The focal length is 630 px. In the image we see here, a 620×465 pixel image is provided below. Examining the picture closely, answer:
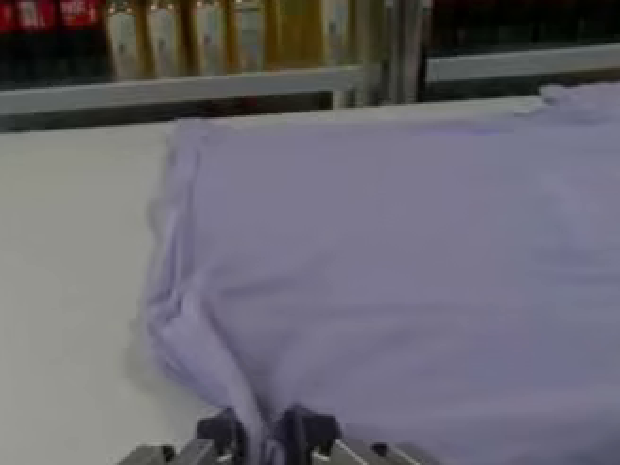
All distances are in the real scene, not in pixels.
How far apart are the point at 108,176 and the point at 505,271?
11.50 inches

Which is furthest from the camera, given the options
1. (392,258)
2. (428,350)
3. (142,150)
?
(142,150)

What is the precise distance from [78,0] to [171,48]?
169 millimetres

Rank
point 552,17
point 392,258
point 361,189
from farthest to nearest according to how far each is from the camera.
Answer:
point 552,17 → point 361,189 → point 392,258

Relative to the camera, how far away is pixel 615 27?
122.7 centimetres

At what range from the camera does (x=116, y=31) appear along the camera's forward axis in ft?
3.455

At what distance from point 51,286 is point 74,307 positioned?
0.030 metres

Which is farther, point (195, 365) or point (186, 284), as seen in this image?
point (186, 284)

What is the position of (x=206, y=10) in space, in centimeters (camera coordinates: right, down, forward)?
(-17.7, -37.3, 107.0)

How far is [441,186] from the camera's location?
17.85 inches

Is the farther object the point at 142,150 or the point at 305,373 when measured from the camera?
the point at 142,150

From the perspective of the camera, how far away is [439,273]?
0.353 meters

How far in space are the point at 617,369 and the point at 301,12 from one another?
0.948 m

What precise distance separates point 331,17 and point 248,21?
142mm

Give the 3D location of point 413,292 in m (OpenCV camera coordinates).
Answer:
(0.052, 0.032, 0.334)

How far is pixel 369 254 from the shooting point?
1.212 feet

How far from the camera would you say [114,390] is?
0.855 feet

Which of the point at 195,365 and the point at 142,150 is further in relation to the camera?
the point at 142,150

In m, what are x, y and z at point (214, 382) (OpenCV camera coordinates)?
(-0.039, 0.062, 0.250)

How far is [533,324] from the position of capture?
0.310m

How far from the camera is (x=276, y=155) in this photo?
50.1cm

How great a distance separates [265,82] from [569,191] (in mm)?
751

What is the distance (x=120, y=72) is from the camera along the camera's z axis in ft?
3.552
